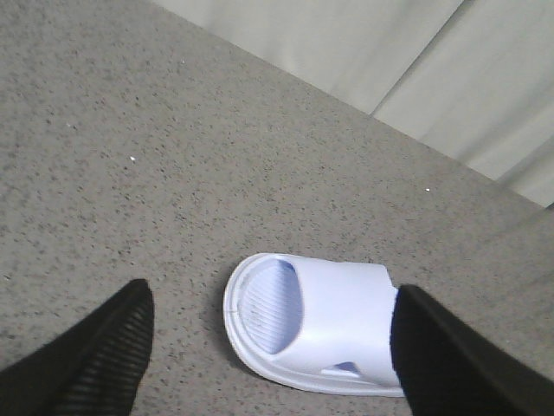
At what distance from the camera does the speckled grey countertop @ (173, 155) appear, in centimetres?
37.1
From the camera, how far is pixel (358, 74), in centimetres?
57.2
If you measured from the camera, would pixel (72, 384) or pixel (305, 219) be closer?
pixel (72, 384)
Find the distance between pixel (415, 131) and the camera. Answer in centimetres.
63.2
